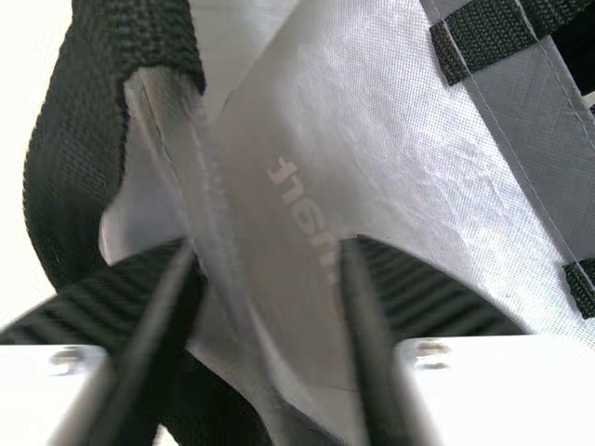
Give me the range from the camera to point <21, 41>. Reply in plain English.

The estimated depth of point <21, 41> from the camera is 40.3 cm.

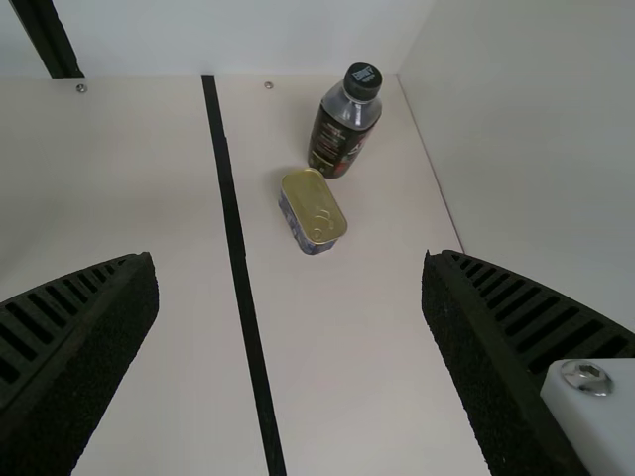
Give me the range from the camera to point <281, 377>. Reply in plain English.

The estimated depth of point <281, 377> from the camera is 43.1 cm.

